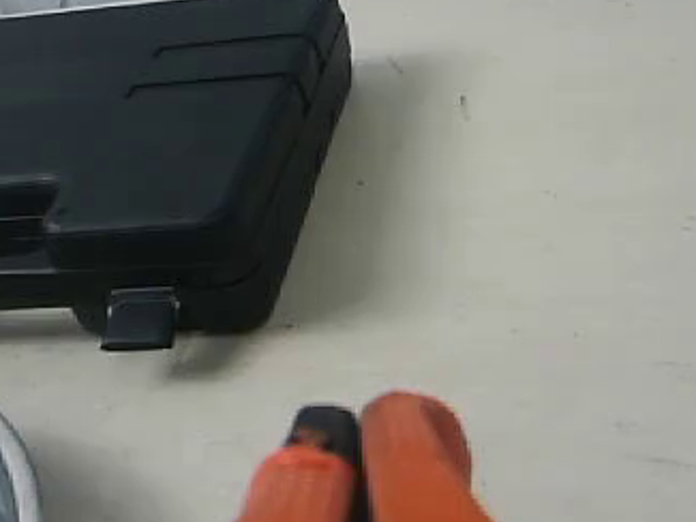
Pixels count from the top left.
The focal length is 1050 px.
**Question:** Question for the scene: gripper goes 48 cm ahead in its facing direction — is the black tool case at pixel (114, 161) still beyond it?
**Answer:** No

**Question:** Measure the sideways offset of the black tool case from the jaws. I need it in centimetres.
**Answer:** left by 10.0

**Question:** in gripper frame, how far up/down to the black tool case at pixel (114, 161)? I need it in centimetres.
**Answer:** down by 6.7

